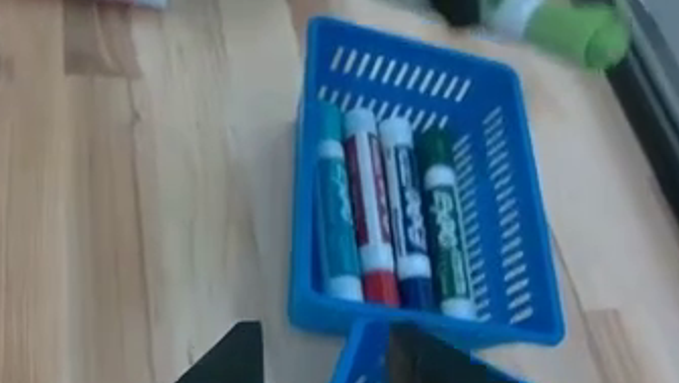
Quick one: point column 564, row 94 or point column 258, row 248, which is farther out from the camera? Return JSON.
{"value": "point column 564, row 94"}
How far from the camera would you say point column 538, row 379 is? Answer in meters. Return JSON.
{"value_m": 0.331}
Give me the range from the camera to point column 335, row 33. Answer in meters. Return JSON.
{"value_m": 0.328}
